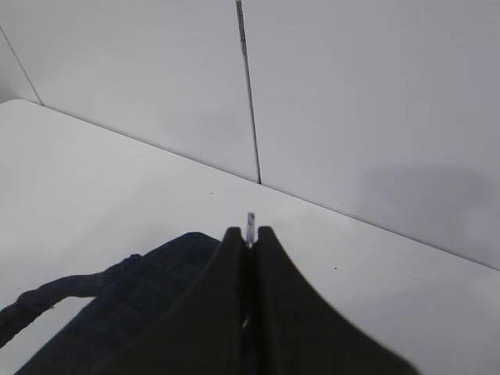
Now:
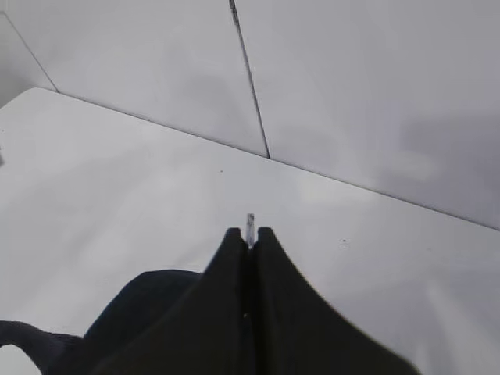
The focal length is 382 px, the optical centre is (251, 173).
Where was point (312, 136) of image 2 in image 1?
[307, 163]
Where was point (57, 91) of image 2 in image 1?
[41, 103]
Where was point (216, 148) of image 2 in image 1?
[207, 170]
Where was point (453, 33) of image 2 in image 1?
[455, 73]
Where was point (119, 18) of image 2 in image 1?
[123, 35]
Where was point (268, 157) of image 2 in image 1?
[259, 183]
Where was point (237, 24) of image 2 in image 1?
[245, 50]
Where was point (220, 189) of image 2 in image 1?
[211, 211]
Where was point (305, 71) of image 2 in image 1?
[308, 100]
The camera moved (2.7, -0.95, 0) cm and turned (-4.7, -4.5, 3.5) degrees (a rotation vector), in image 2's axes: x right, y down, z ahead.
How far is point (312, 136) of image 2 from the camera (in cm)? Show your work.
Match in image 1: (307, 163)
Lens distortion: small
With the camera's turn undone = (307, 163) rotated by (4.7, 4.5, -3.5) degrees = (337, 127)
Disparity in x = 337 - 312 = 25 px
Pixels from centre = 337 - 251 = 86 px
Depth = (focal length · move right - pixels from centre · move ahead) / disparity = (382 · 2.7 - 86 · 0) / 25 = (1031.4 - 0) / 25 = 1031.4 / 25 = 41.3 cm
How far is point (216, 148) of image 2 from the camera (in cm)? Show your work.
Match in image 1: (207, 170)
Lens distortion: small
With the camera's turn undone = (207, 170) rotated by (4.7, 4.5, -3.5) degrees = (236, 140)
Disparity in x = 236 - 216 = 20 px
Pixels from centre = 236 - 251 = -15 px
Depth = (focal length · move right - pixels from centre · move ahead) / disparity = (382 · 2.7 - (-15) · 0) / 20 = (1031.4 - 0) / 20 = 1031.4 / 20 = 51.6 cm
